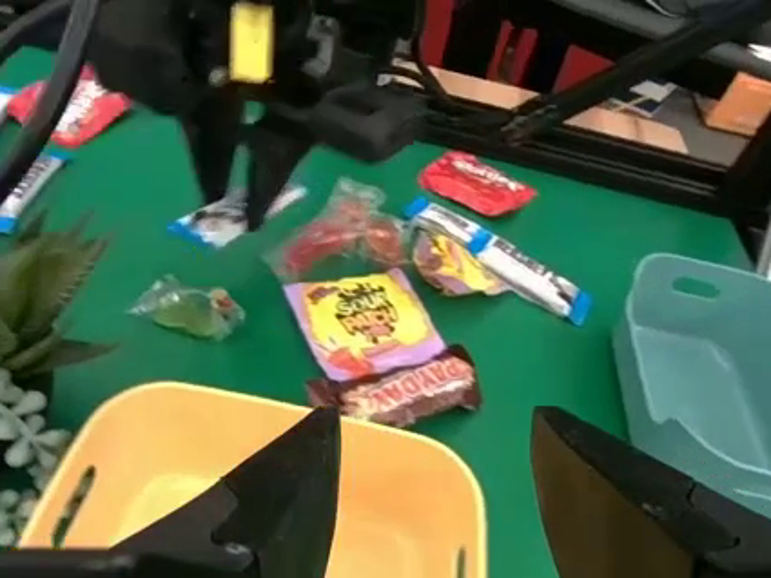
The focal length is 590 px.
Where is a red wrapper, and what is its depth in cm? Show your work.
Location: (458, 178)
Edges: (431, 163), (520, 208)
Apparent span = √((520 - 431)² + (208 - 163)²) = 100 px
True span ≈ 8.4 cm
Distance = focal length · true span / apparent span = 590 · 8.4 / 100 = 49.6 cm
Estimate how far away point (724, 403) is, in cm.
36.3
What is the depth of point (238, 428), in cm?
24.9
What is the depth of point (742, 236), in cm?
51.7
